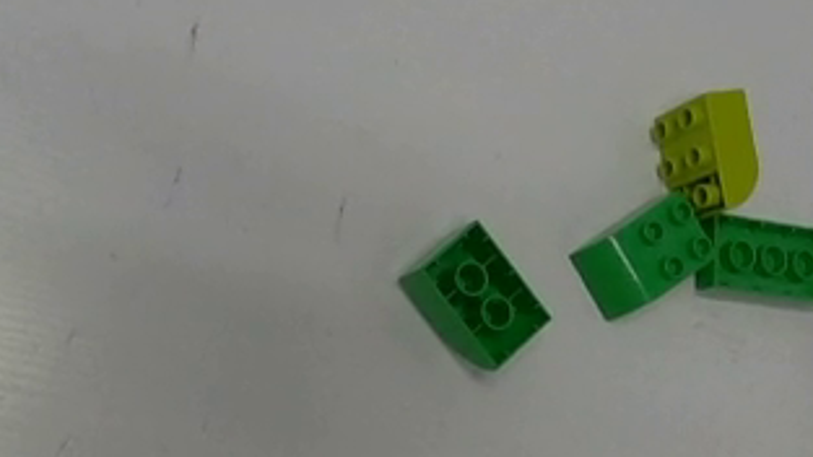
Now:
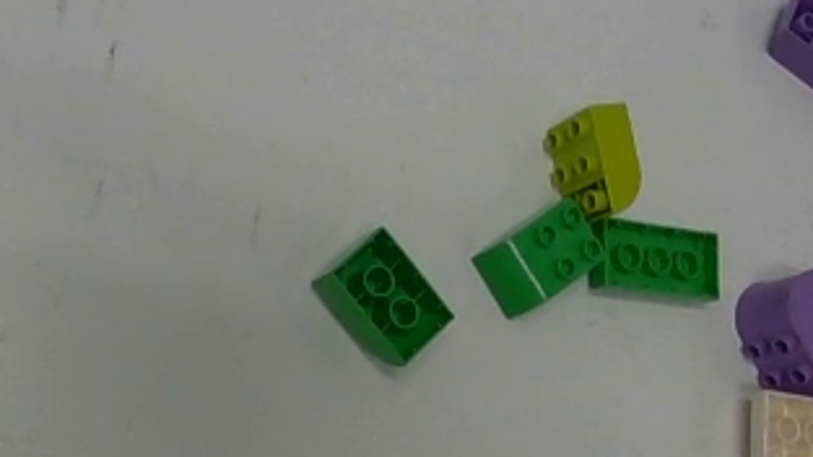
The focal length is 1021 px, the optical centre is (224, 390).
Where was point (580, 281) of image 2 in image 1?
[687, 282]
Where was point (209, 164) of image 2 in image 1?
[293, 152]
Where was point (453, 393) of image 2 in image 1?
[546, 399]
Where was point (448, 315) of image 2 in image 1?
[544, 316]
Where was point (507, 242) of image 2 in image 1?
[610, 239]
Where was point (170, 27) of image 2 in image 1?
[255, 5]
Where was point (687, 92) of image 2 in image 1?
[808, 78]
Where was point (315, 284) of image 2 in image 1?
[403, 280]
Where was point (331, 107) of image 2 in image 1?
[423, 92]
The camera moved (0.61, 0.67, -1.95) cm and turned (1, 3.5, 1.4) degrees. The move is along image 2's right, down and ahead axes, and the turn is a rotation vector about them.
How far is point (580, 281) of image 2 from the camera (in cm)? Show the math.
Same point in image 1: (687, 282)
Lens distortion: small
Corrected for the turn = (687, 282) rotated by (-1, -3.5, -1.4) degrees = (611, 292)
Disparity in x = 611 - 580 = 31 px
Pixels from centre = 611 - 224 = 387 px
Depth = (focal length * move right - pixels from centre * move ahead) / disparity = (1021 * 0.61 - 387 * (-1.95)) / 31 = (622.81 - (-754.65)) / 31 = 1377.46 / 31 = 44.4 cm
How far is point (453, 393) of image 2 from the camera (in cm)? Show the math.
Same point in image 1: (546, 399)
Lens distortion: small
Corrected for the turn = (546, 399) rotated by (-1, -3.5, -1.4) degrees = (479, 410)
Disparity in x = 479 - 453 = 26 px
Pixels from centre = 479 - 224 = 255 px
Depth = (focal length * move right - pixels from centre * move ahead) / disparity = (1021 * 0.61 - 255 * (-1.95)) / 26 = (622.81 - (-497.25)) / 26 = 1120.06 / 26 = 43.1 cm
